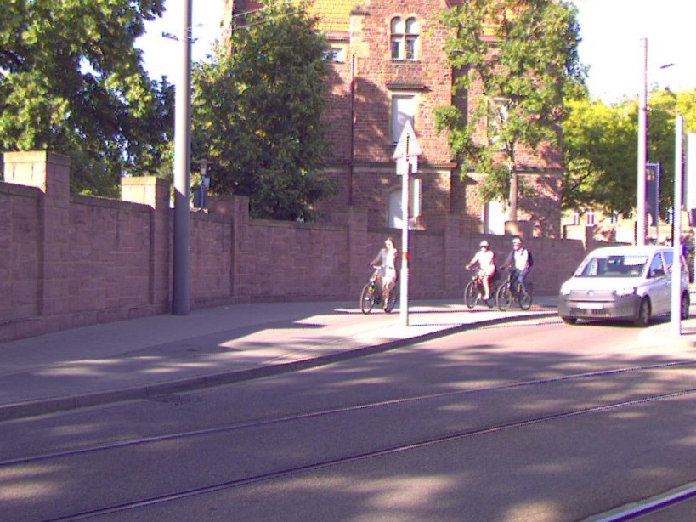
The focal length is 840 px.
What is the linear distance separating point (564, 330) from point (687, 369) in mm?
4883

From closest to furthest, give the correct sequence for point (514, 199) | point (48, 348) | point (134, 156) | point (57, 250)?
point (48, 348), point (57, 250), point (134, 156), point (514, 199)

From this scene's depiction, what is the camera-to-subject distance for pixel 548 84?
39.3 metres

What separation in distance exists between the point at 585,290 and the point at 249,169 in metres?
11.0

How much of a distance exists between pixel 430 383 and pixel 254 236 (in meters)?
12.2

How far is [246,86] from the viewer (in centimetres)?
2550

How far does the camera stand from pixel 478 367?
11760 mm

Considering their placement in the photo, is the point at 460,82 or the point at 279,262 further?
the point at 460,82

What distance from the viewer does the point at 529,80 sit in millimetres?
47118

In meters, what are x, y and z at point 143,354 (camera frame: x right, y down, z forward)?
(-2.62, 1.17, 10.48)

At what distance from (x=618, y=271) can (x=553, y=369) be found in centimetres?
946

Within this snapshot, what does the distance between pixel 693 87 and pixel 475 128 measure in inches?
929

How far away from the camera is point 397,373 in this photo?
10.7 metres

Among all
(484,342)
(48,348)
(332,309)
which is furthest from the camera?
(332,309)

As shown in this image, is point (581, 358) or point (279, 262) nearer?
point (581, 358)

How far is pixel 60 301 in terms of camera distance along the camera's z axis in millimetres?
12765

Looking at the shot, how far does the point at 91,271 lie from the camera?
14.0m

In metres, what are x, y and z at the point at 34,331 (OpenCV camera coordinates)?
(-4.61, 1.02, 11.78)

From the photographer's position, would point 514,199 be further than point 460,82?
Yes

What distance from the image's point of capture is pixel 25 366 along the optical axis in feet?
29.4

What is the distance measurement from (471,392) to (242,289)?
493 inches

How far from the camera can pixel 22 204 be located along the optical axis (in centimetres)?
1193

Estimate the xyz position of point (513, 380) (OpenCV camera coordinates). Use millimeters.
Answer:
(1964, 1398, 10815)
